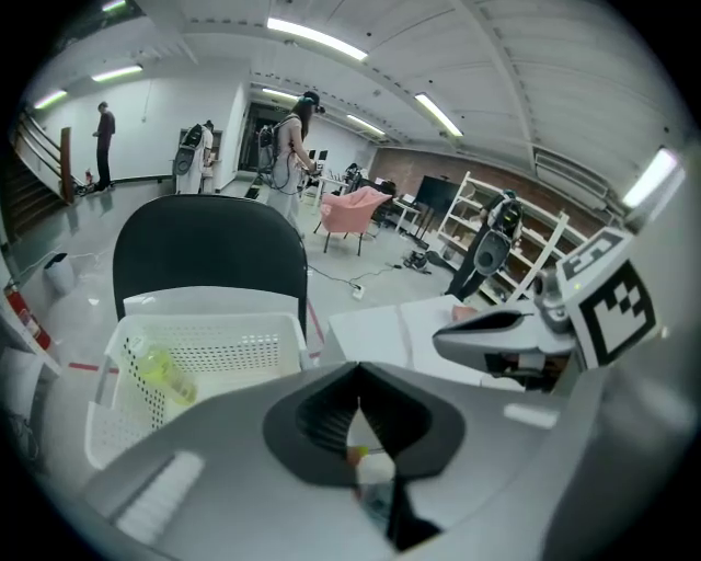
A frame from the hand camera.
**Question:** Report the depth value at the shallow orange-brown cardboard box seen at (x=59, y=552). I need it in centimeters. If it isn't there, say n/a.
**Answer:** n/a

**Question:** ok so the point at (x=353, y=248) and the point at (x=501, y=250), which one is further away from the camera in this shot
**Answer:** The point at (x=353, y=248)

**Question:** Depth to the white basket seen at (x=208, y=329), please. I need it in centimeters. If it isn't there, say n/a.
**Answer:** About 23.6 cm

